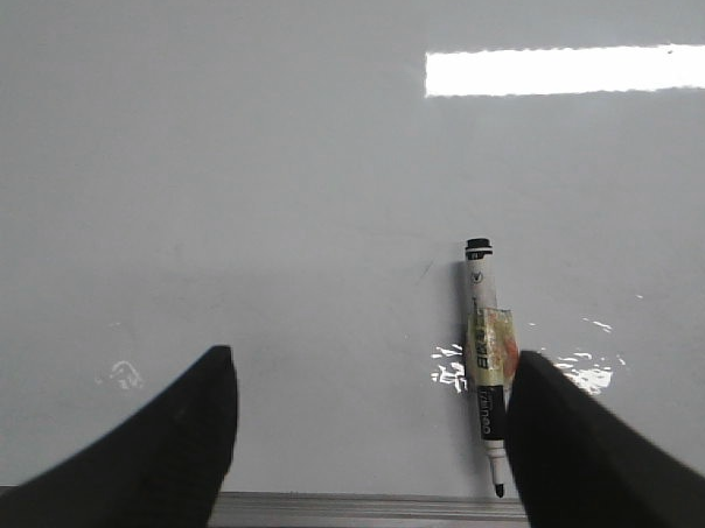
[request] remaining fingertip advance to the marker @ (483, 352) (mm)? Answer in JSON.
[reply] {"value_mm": 169}
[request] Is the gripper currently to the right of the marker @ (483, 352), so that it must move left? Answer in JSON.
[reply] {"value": false}
